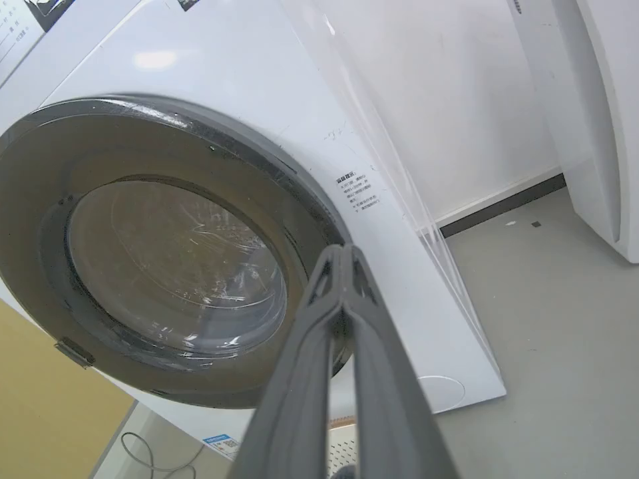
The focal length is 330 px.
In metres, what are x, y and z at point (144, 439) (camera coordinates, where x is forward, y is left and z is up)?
(1.093, 0.580, -0.663)

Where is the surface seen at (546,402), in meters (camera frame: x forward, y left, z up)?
(0.503, -0.367, -0.264)

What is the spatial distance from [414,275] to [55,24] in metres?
0.446

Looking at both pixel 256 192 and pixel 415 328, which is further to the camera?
pixel 415 328

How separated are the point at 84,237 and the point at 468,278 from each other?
30.53 inches

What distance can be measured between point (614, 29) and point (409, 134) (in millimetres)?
460

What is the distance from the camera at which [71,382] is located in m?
1.019

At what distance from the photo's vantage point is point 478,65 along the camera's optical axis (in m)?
0.690

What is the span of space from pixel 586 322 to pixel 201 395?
26.76 inches

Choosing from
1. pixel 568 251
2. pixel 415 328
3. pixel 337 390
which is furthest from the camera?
pixel 568 251

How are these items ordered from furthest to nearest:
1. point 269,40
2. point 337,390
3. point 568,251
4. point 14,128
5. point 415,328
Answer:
1. point 568,251
2. point 337,390
3. point 415,328
4. point 14,128
5. point 269,40

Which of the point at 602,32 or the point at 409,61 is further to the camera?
the point at 409,61

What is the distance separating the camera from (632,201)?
18.98 inches

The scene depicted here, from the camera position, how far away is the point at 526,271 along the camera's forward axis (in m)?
0.707

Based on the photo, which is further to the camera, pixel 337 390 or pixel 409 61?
pixel 409 61

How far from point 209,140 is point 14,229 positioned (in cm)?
30.2

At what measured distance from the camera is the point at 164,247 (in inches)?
19.45

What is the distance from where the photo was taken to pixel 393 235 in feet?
1.223

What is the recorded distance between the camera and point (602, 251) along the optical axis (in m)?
0.632

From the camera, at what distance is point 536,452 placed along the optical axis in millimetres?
461

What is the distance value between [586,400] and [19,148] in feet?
2.638

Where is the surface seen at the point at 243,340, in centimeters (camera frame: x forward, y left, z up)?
(52.9, 12.0, -16.2)

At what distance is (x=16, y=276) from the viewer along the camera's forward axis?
0.444 meters
